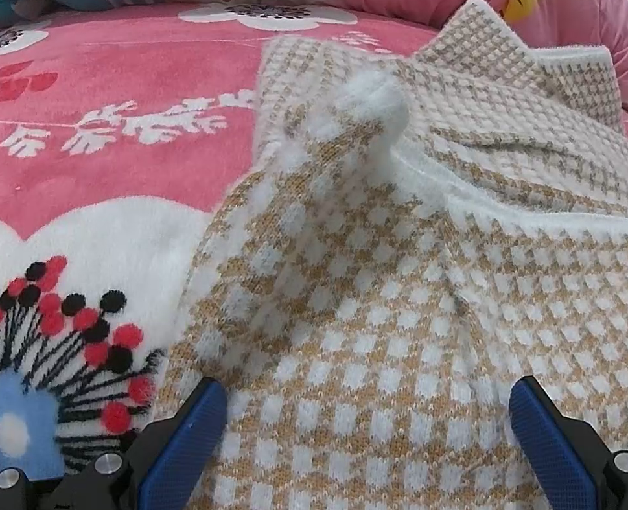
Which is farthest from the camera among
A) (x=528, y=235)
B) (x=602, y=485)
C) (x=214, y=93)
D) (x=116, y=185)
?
(x=214, y=93)

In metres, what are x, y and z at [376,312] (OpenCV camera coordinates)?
(0.021, 0.020, 0.133)

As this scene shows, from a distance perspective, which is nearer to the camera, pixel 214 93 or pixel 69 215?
pixel 69 215

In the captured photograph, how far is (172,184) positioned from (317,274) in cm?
9.2

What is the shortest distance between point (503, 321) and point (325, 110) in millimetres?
100

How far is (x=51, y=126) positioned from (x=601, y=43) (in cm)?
79.6

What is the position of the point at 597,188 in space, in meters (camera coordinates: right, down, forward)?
(0.172, -0.044, 0.198)

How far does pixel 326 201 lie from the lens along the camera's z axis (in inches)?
5.25

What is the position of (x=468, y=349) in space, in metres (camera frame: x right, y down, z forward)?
(0.051, 0.031, 0.121)

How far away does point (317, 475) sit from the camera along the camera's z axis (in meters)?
0.10

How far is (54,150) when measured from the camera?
19.2 cm

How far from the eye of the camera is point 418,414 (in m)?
0.11

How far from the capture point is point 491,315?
0.13 metres

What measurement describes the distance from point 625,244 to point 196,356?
191 mm

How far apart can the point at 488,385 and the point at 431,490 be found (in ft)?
0.12

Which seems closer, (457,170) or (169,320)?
(169,320)

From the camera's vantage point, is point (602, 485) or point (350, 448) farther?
point (350, 448)

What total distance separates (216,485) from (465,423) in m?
0.07

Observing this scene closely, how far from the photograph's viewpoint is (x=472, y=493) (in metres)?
0.09

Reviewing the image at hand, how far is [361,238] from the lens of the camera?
145mm

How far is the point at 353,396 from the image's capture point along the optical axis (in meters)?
0.11

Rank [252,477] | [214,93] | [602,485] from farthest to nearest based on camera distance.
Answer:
[214,93], [252,477], [602,485]

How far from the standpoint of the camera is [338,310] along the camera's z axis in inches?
5.25
